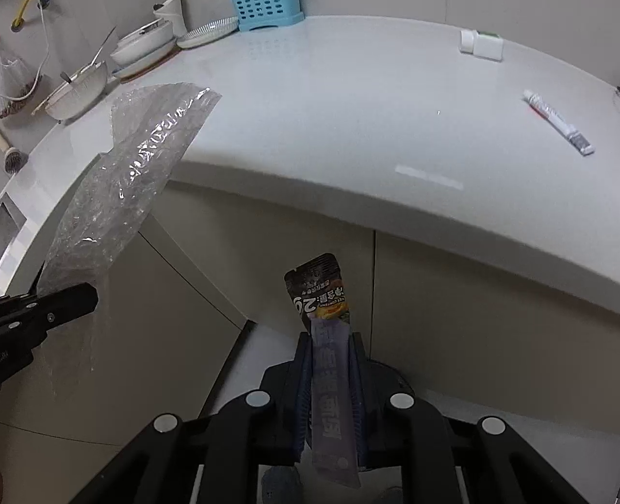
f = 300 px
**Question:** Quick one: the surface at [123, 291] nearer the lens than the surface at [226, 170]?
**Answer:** no

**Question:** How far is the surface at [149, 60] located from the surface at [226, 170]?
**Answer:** approximately 0.584 meters

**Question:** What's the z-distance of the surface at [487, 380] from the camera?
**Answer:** approximately 0.486 meters

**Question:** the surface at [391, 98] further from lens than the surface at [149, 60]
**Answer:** no

